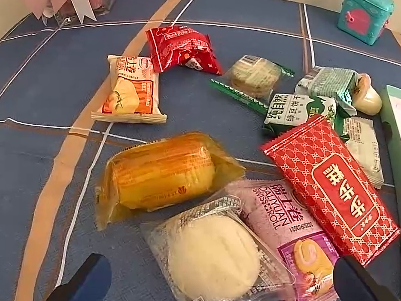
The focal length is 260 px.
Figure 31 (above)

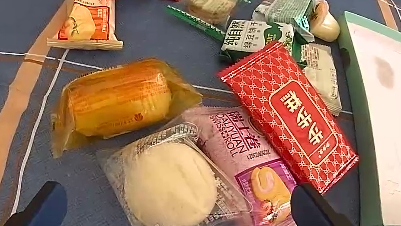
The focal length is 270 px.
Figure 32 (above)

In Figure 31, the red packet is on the right.
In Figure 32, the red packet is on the right.
